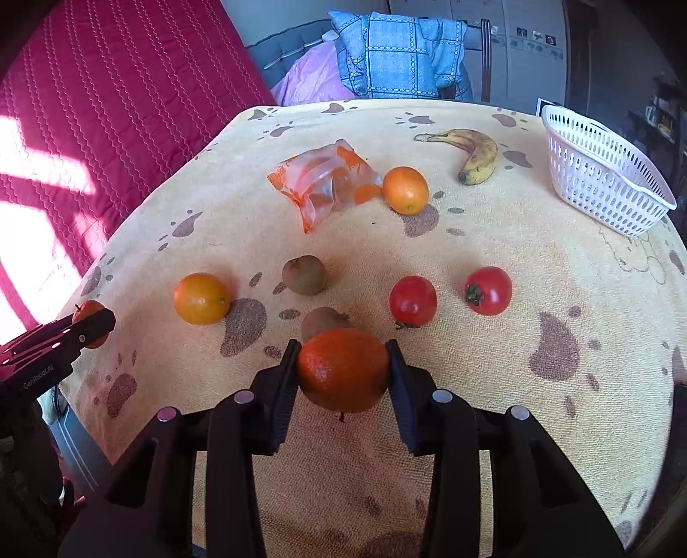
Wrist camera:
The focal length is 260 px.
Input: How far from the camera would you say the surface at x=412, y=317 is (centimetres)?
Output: 13.7 centimetres
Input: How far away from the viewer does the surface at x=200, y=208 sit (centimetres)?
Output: 28.4 centimetres
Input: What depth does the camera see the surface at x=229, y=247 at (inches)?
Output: 9.0 inches
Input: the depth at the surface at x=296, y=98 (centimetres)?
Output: 110.4 centimetres
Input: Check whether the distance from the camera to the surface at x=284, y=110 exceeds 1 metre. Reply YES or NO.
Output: NO
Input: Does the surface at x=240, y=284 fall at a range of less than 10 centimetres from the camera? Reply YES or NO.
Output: NO
